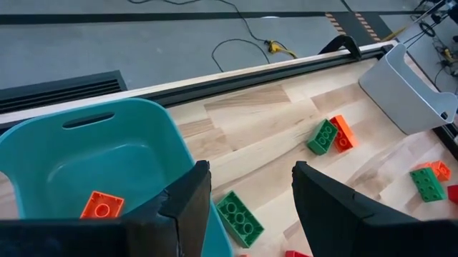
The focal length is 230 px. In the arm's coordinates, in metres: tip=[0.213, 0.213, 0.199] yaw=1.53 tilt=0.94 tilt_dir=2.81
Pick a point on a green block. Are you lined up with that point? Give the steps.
Green block: at (240, 218)
Going straight down, the gripper lands at: (177, 228)
Error right in the image: about 0.073 m
Error up in the image: about 0.013 m
Image right, in the arm's axes = (cos(yaw), sin(yaw)) = (cos(1.53), sin(1.53)) = (0.041, 0.999)
Image up, in the arm's axes = (-sin(yaw), cos(yaw)) = (-0.999, 0.041)
Move = error right * image right + error up * image up = 0.073 * (0.041, 0.999) + 0.013 * (-0.999, 0.041) = (-0.010, 0.073) m
New position = tip + move = (0.213, 0.213) + (-0.010, 0.073) = (0.203, 0.286) m
Distance to move = sqrt((-0.010)^2 + 0.073^2) = 0.074 m
Lined up (within 0.02 m)? 0.074 >= 0.02, so no
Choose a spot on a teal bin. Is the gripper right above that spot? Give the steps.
Teal bin: at (85, 157)
Going straight down, the gripper lands at: (177, 228)
Error right in the image: about -0.116 m
Error up in the image: about 0.068 m
Image right, in the arm's axes = (cos(yaw), sin(yaw)) = (cos(1.53), sin(1.53)) = (0.041, 0.999)
Image up, in the arm's axes = (-sin(yaw), cos(yaw)) = (-0.999, 0.041)
Move = error right * image right + error up * image up = -0.116 * (0.041, 0.999) + 0.068 * (-0.999, 0.041) = (-0.073, -0.113) m
New position = tip + move = (0.213, 0.213) + (-0.073, -0.113) = (0.140, 0.100) m
Distance to move = sqrt((-0.073)^2 + (-0.113)^2) = 0.135 m
Lined up (within 0.02 m)? 0.135 >= 0.02, so no
